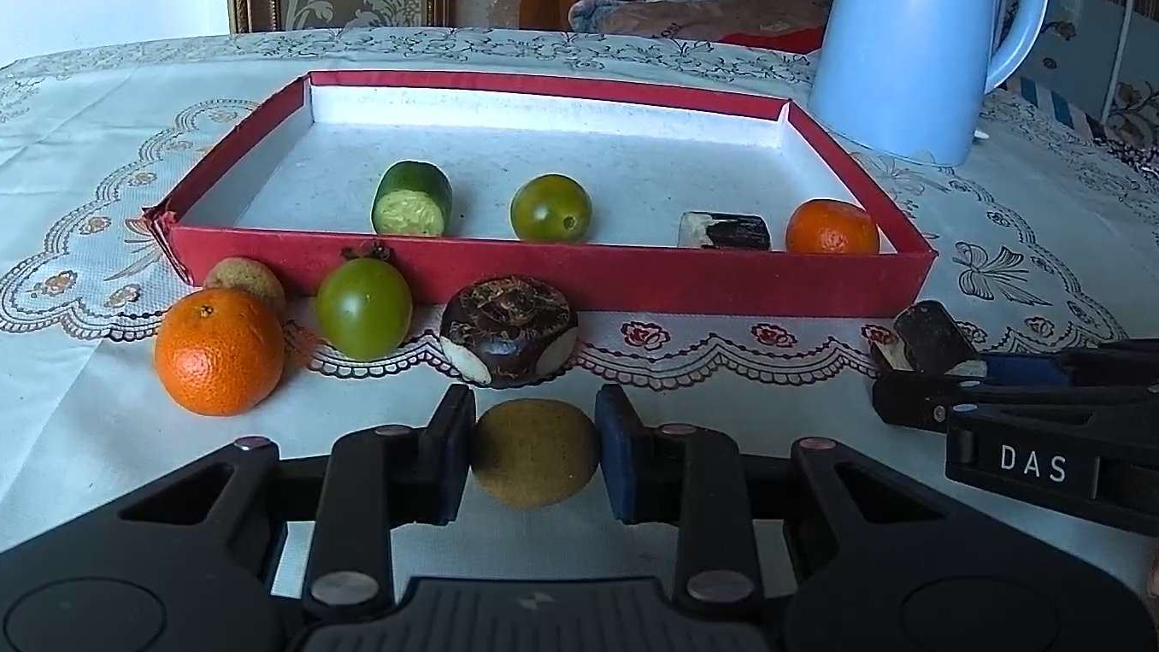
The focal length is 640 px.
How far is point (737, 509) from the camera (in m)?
0.075
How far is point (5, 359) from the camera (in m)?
0.188
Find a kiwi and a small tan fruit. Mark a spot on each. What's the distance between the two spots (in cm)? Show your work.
Kiwi: pixel (533, 451), depth: about 12.9 cm
Small tan fruit: pixel (239, 273), depth: about 21.1 cm
Gap in the image plane: about 10.9 cm
Depth gap = 21.1 - 12.9 = 8.2 cm
Total distance = sqrt(gap in the image plane^2 + depth gap^2) = sqrt(10.9^2 + 8.2^2) = 13.6 cm
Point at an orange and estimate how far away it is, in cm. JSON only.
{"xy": [220, 343], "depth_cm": 17.5}
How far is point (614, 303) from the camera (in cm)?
24.3
